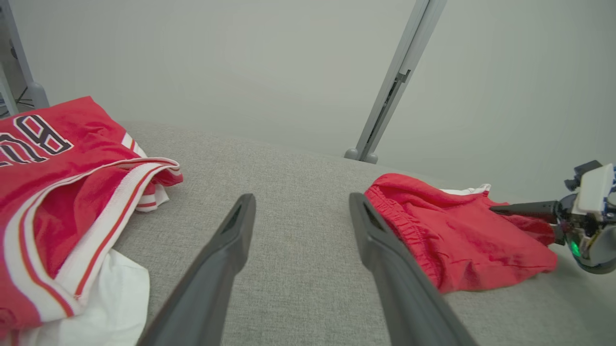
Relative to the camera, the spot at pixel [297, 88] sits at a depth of 66 cm.
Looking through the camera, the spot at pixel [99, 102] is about 65 cm away.
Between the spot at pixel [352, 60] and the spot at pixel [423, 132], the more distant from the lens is the spot at pixel [423, 132].
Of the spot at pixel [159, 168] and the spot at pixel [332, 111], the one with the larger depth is the spot at pixel [332, 111].
